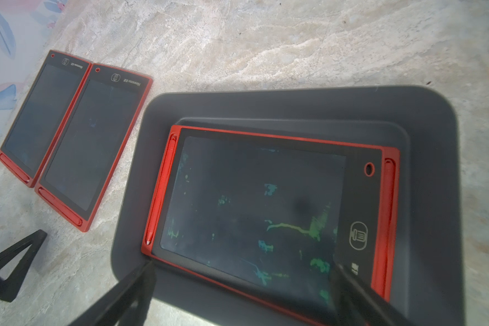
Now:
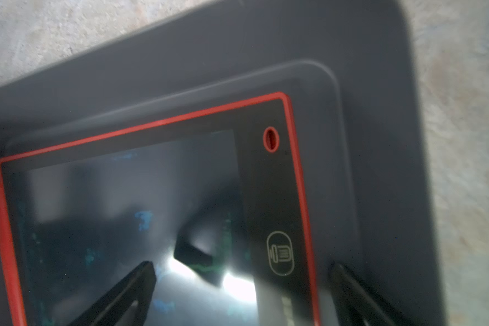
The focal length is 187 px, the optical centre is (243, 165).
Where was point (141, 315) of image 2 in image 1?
on the gripper
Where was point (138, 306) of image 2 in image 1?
on the gripper
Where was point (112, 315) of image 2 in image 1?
on the gripper
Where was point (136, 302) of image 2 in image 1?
on the gripper
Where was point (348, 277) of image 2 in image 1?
on the gripper
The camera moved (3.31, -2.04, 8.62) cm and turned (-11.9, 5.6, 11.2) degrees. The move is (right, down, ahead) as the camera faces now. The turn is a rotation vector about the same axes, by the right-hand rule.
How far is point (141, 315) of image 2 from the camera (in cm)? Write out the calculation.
Same point in image 1: it moves with the camera, so can't triangulate
Estimated depth ≈ 8.6 cm
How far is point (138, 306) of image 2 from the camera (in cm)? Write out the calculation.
Same point in image 1: it moves with the camera, so can't triangulate
Estimated depth ≈ 8.4 cm
